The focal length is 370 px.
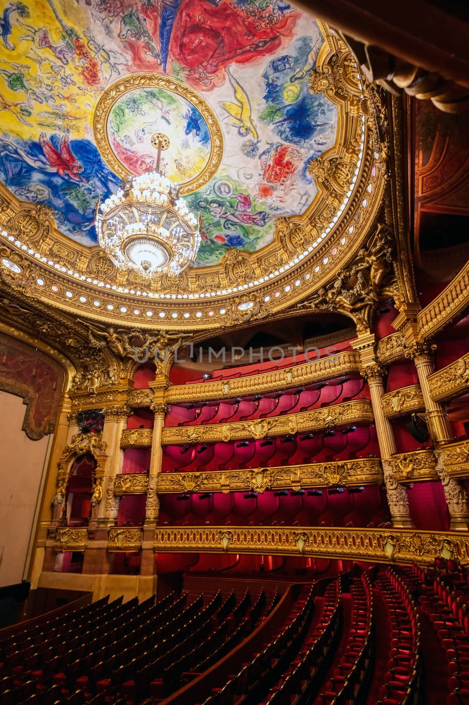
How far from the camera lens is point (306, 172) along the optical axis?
11.3 metres

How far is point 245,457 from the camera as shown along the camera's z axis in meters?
13.1

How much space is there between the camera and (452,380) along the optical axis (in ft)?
24.7

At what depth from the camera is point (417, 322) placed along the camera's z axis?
9.09m

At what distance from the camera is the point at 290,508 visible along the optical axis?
467 inches

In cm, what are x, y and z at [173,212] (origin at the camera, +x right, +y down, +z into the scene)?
(-152, -348, 913)

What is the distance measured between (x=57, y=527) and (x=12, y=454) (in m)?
2.88

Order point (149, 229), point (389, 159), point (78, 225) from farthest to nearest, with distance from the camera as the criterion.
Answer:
1. point (78, 225)
2. point (149, 229)
3. point (389, 159)

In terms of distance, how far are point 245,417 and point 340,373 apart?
390 cm

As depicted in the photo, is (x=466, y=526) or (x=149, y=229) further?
(x=149, y=229)

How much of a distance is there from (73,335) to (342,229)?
10056 mm

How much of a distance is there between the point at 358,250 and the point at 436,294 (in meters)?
2.30

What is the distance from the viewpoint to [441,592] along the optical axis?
15.1 feet

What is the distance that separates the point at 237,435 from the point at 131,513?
4848 mm

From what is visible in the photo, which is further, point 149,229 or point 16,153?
point 16,153

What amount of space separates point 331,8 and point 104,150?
12.0 m

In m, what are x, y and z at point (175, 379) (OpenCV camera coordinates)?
(-2.44, 1.11, 15.09)

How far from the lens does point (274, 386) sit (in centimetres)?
1255

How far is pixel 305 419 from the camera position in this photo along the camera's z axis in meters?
11.4

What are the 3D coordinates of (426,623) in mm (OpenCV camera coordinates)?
(2145, 3021, 4102)

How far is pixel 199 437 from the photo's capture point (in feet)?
42.2

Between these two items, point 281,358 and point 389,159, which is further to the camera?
point 281,358

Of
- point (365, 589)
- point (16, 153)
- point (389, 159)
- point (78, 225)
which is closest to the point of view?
point (365, 589)
